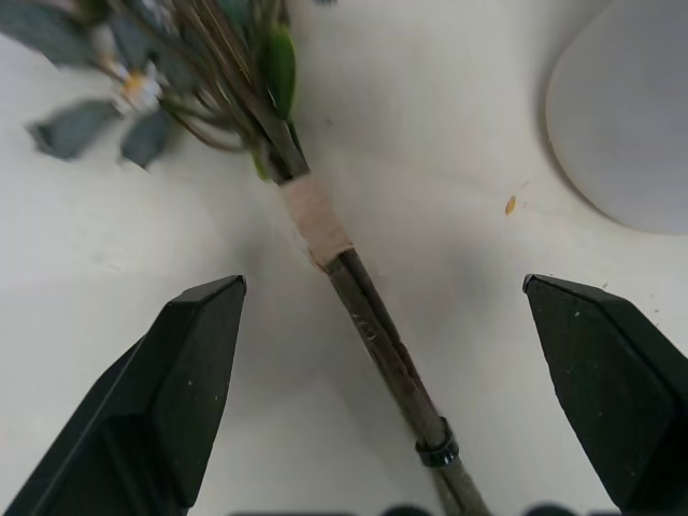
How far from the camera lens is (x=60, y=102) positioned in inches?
5.40

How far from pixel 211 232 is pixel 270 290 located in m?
0.027

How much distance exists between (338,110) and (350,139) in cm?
1.2

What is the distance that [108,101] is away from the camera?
0.138 m

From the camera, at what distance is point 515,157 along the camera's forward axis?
0.160 metres

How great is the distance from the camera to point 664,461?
6.1 centimetres

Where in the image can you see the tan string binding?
(317,220)

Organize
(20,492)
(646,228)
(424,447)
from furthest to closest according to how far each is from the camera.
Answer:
(646,228), (424,447), (20,492)

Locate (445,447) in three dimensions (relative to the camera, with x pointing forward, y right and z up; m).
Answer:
(0.113, 0.027, -0.051)

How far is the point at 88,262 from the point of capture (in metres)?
0.133

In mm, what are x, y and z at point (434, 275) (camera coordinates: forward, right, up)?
(143, 31, -5)

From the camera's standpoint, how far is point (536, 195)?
0.157 meters

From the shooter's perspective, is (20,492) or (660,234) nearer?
(20,492)

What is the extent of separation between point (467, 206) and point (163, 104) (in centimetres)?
10.8

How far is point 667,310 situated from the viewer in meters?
0.152

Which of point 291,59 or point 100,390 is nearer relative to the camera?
point 100,390

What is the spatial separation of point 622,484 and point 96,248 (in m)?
0.146

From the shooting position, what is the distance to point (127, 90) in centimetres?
13.6
